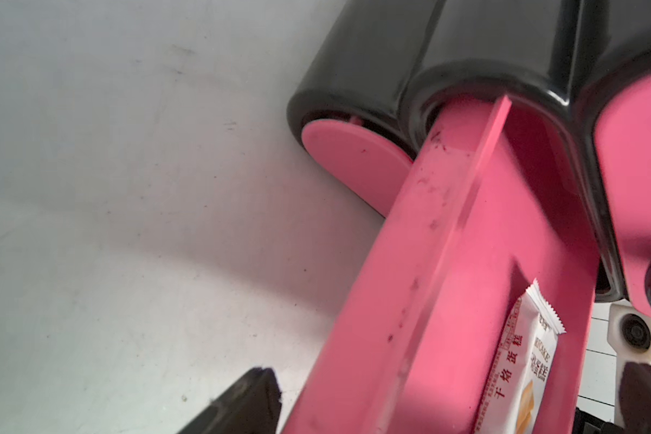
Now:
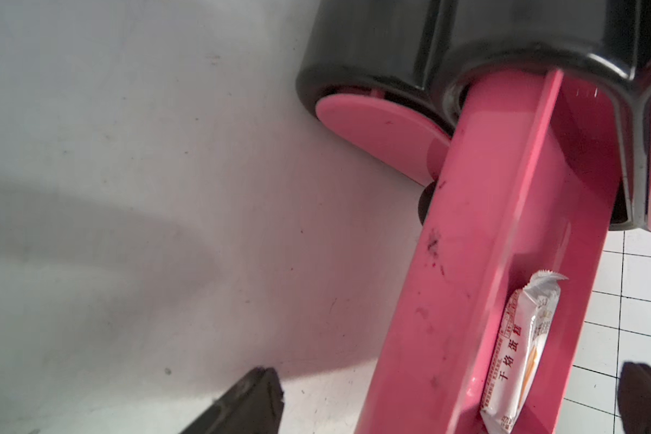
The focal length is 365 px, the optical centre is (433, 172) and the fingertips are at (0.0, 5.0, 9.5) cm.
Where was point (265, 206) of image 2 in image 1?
[272, 248]
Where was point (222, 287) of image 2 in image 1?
[233, 322]
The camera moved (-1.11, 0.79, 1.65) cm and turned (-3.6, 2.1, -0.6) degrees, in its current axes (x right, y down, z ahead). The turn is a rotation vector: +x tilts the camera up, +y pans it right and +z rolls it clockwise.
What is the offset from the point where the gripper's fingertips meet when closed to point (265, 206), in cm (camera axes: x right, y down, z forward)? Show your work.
In image 1: (272, 248)
Lens distortion: small, but non-square pixels can throw off triangulation
Depth by eye ≈ 13.5 cm
Right of the camera = (x - centre x) × depth / focal length = (265 - 433) × 13.5 / 365 = -6.2 cm
Down from the camera = (y - centre y) × depth / focal length = (206 - 172) × 13.5 / 365 = 1.3 cm
From the fingertips = (right, down, depth) - fingertips = (-6.2, 1.3, 13.5) - (0.0, 5.0, 9.5) = (-6.2, -3.7, 4.0) cm
Between the fingers? no
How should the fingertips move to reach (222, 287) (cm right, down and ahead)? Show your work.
In image 1: (233, 322)
Lens distortion: small
Without the rotation = (233, 322) rotated by (3.6, -2.1, 0.6) degrees = (219, 296)
Disparity in y = 296 - 287 = 9 px, too small to triangulate
Depth by eye ≈ 12.2 cm
Right of the camera ≈ -7.1 cm
Down from the camera ≈ 3.6 cm
From the fingertips = (right, down, depth) - fingertips = (-7.1, 3.6, 12.2) - (0.0, 5.0, 9.5) = (-7.1, -1.4, 2.7) cm
Between the fingers? no
